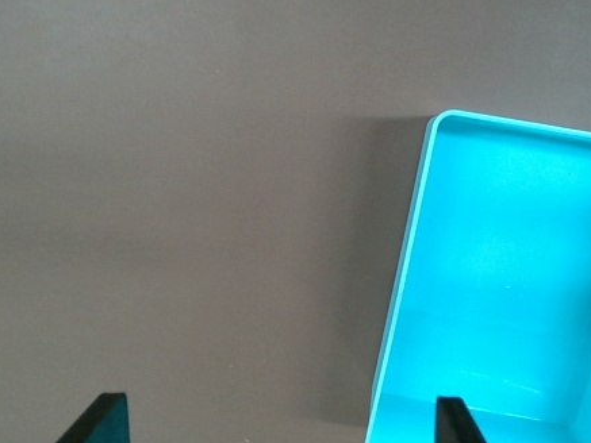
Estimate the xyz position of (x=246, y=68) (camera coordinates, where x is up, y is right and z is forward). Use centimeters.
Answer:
(14.4, -4.5, 49.1)

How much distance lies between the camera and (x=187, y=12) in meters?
0.485

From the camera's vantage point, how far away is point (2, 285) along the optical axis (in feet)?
1.913

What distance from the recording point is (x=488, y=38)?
18.06 inches

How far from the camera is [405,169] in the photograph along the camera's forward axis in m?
0.498

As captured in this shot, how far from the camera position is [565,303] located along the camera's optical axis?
513 millimetres

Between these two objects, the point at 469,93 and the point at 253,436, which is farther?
the point at 253,436

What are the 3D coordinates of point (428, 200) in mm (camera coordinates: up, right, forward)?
(20, 129, 503)

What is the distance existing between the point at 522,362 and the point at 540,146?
22.6 cm

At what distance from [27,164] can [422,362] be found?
17.98 inches

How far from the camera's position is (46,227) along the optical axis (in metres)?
0.558

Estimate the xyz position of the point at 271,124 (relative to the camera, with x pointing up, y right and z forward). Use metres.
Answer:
(0.092, -0.023, 0.502)

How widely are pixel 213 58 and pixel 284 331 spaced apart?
285 mm

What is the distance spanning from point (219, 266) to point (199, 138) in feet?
0.436

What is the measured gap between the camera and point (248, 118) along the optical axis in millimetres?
503

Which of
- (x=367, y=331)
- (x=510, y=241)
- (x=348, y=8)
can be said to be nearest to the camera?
(x=348, y=8)

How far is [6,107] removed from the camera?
20.82 inches

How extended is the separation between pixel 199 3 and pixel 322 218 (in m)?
0.231

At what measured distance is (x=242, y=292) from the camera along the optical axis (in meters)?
0.552

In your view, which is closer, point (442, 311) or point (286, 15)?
point (286, 15)

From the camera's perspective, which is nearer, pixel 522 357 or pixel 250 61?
pixel 250 61

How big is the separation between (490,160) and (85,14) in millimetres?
404

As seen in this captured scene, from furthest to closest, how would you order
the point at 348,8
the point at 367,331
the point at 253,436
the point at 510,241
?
the point at 253,436, the point at 367,331, the point at 510,241, the point at 348,8
